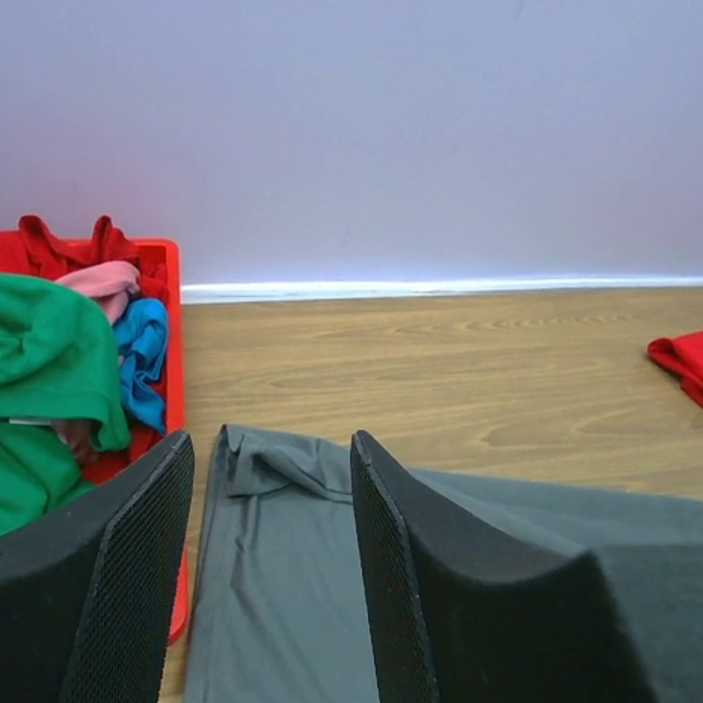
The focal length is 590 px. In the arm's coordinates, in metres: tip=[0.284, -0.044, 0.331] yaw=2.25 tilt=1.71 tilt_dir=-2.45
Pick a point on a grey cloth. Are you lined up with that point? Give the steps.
Grey cloth: at (281, 652)
Going straight down, the gripper lands: below the picture
Error right in the picture ≈ 0.027 m
Error up in the picture ≈ 0.078 m
Picture right, in the arm's axes = (cos(yaw), sin(yaw)) = (cos(2.25), sin(2.25)) = (-0.628, 0.778)
Picture up, in the arm's axes = (-sin(yaw), cos(yaw)) = (-0.778, -0.628)
Move = error right × picture right + error up × picture up = 0.027 × (-0.628, 0.778) + 0.078 × (-0.778, -0.628) = (-0.078, -0.028) m
New position = tip + move = (0.284, -0.044) + (-0.078, -0.028) = (0.206, -0.072) m
Distance to move = √((-0.078)² + (-0.028)²) = 0.083 m
Lined up (within 0.02 m)? 0.083 ≥ 0.02, so no
